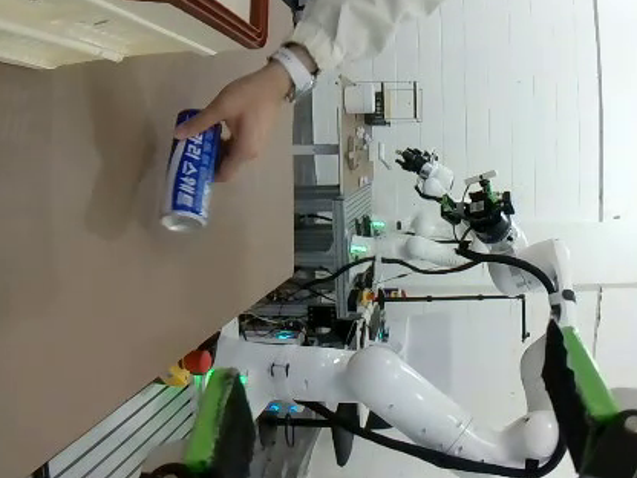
Tell me whether the point at (380, 305) is closer to the camera than the point at (32, 247).
No
Tell me the distance between the point at (178, 322) and the point at (568, 118). Use centimetres. Digits only.
399
What's the straight distance from the point at (32, 247) over to the point at (625, 91) (centimetres)? Digits only.
440
Distance of the point at (178, 322) from the lens (centimetres)? Digits only.
70
I'm checking: the point at (625, 91) further than 800 cm from the camera?
No
